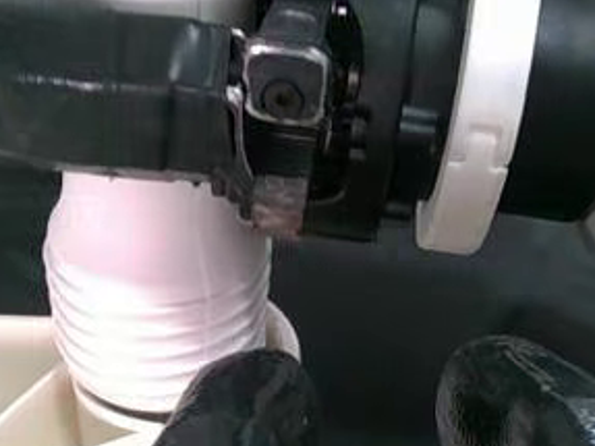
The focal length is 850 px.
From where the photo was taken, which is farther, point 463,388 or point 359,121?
point 359,121

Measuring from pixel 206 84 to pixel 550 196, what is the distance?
0.06 metres

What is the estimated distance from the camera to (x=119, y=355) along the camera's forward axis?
160 millimetres

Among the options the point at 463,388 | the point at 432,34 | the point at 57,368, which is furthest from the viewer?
the point at 57,368

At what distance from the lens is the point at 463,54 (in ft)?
0.42

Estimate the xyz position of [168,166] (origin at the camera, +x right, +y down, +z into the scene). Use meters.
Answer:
(-0.018, -0.008, 0.123)

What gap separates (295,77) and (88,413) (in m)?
0.10

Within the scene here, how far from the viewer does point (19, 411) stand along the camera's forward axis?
0.18 metres

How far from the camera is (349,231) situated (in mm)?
145

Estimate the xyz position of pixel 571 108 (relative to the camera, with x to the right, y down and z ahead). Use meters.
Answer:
(0.043, -0.017, 0.134)

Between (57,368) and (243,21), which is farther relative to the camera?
(57,368)

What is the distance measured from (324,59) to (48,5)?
39 millimetres

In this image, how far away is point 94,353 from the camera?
162mm

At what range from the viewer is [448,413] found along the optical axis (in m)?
0.10

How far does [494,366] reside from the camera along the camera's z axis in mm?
88

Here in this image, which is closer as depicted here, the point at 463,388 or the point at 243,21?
the point at 463,388

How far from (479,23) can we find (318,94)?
1.05 inches

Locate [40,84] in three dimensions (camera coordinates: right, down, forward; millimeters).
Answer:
(-34, -18, 116)

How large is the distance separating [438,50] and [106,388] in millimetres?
89

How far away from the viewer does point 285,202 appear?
0.13 metres

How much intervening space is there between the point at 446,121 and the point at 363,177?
15 millimetres

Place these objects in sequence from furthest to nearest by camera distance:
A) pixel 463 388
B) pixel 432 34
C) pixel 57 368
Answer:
pixel 57 368 > pixel 432 34 > pixel 463 388

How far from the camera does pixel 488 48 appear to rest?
4.93 inches
